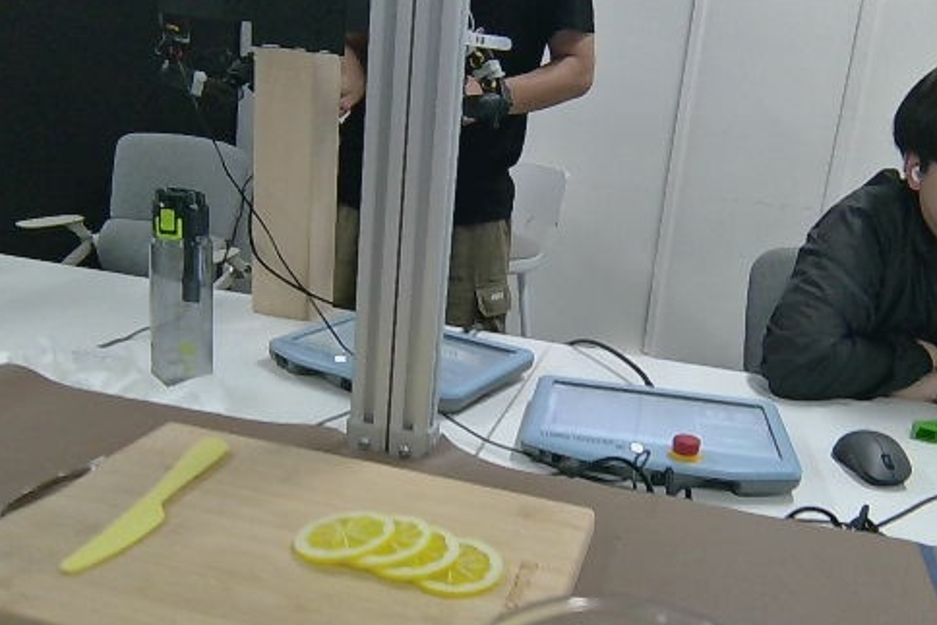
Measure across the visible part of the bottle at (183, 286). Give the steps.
Actual span ≈ 6.7 cm
Edge pixels: (150, 286), (211, 286)
Apparent span = 211 − 150 = 61 px
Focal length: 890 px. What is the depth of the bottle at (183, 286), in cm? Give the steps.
Distance = focal length × actual span / apparent span = 890 × 6.7 / 61 = 97.8 cm
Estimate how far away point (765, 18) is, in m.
2.339
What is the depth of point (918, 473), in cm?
103.7
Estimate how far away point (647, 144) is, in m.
2.493
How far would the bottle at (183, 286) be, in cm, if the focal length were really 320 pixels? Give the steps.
Distance = focal length × actual span / apparent span = 320 × 6.7 / 61 = 35.1 cm
